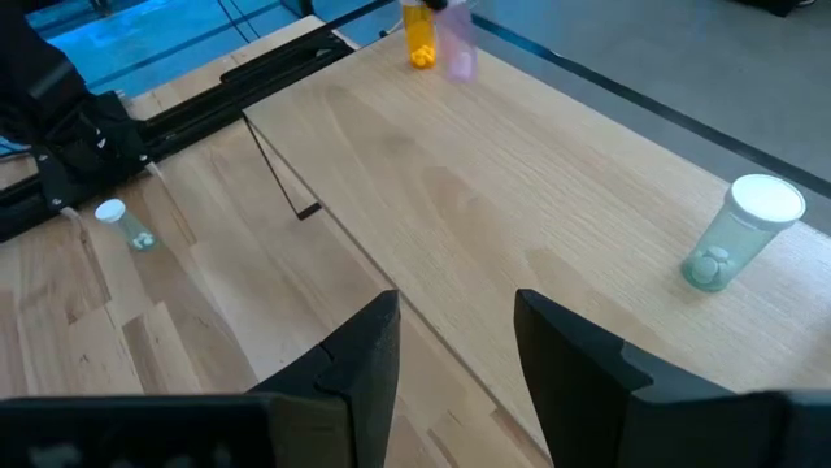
Suppose you drive the end effector forward by 20 cm. Would you still come up short of the teal bottle at (x=735, y=233)? No
How far away from the fingertips is the orange bottle at (x=418, y=31)? Report lengths in cm. Just the number. 29.7
Looking at the image, how far left or right of the fingertips is the teal bottle at (x=735, y=233)? Report lengths in cm. 12.8 to the right
